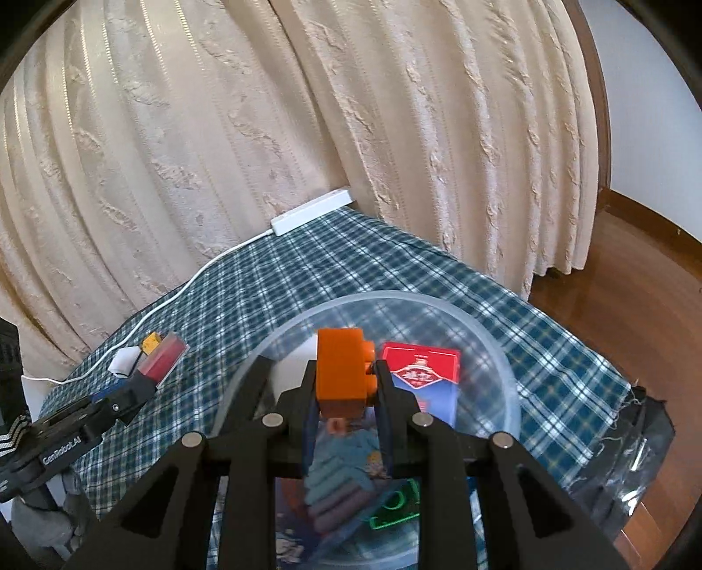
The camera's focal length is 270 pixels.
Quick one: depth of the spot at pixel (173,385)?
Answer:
roughly 28.7 centimetres
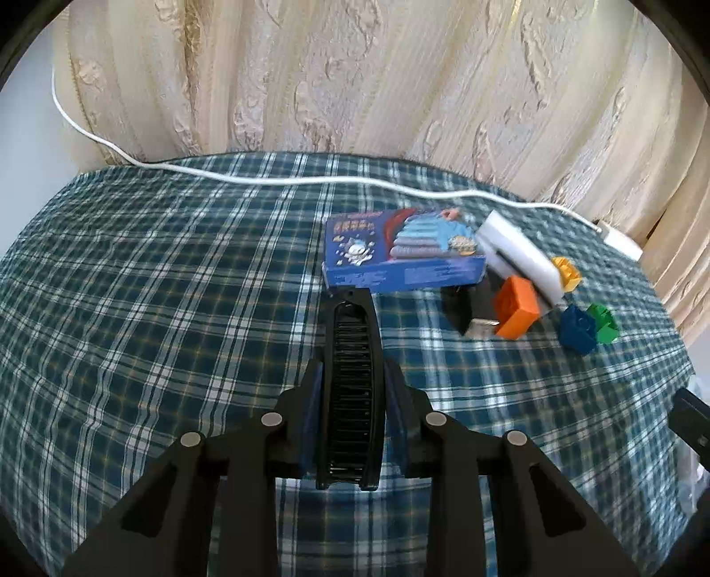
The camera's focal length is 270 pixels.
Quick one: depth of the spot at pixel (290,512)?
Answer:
roughly 8.7 centimetres
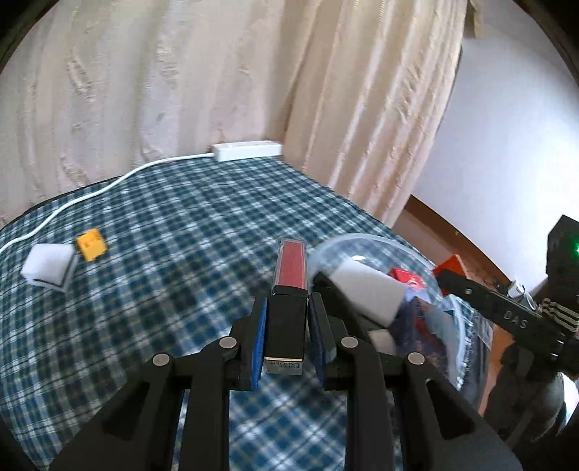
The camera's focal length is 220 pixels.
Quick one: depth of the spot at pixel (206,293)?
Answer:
roughly 21.4 centimetres
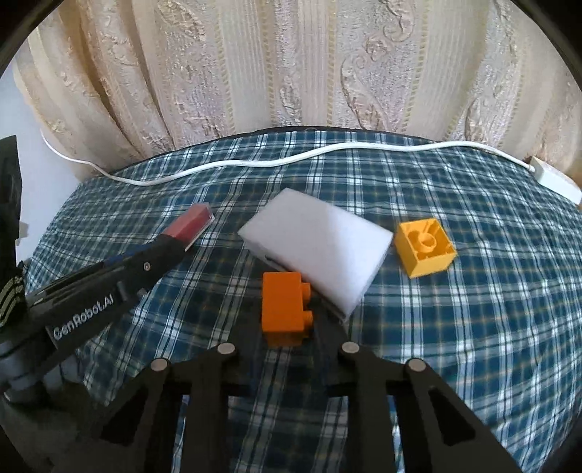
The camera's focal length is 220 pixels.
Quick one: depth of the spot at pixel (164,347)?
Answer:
roughly 12.4 centimetres
